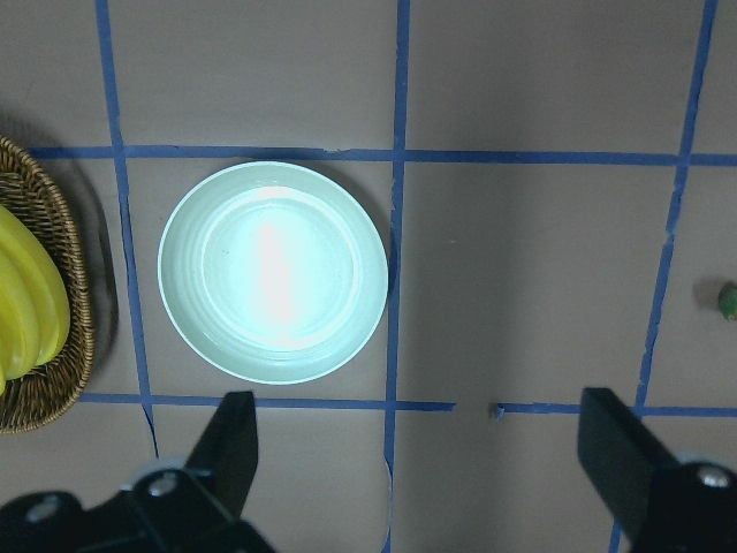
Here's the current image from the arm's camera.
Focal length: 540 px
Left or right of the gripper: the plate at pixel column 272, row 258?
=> left
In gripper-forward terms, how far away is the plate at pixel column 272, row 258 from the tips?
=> 31.6 cm
